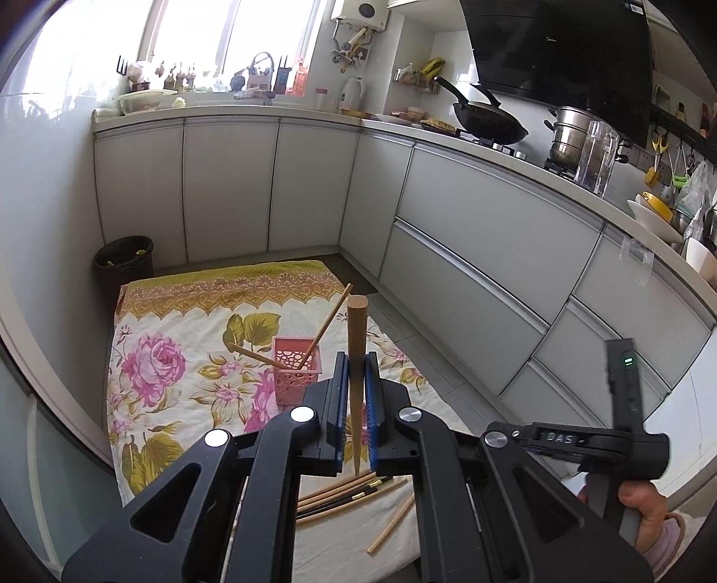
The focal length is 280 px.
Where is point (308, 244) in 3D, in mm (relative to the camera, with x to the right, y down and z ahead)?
(-264, -260, 1429)

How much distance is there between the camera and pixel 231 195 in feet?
3.416

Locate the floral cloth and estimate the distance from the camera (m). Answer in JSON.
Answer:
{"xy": [179, 404], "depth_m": 0.377}

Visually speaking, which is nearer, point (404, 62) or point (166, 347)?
point (166, 347)

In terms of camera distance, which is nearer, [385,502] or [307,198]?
[385,502]

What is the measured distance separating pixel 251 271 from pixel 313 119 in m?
0.767

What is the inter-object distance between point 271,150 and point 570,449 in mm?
1255

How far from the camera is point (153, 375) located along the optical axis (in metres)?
0.399

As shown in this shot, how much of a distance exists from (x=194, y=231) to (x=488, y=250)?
3.774 ft

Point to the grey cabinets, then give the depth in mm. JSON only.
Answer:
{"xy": [471, 232], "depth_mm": 820}

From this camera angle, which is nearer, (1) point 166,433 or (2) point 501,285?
(1) point 166,433

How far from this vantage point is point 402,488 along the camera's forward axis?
1.134 feet

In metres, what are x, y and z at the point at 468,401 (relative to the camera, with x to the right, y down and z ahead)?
(0.400, 0.393, 0.897)

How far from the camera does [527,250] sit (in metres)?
0.667

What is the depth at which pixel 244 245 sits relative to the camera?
121.8 centimetres

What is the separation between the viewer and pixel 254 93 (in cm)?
111.9

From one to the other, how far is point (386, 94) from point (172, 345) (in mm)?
1630

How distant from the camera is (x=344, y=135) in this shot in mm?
1151

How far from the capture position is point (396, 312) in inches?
49.52
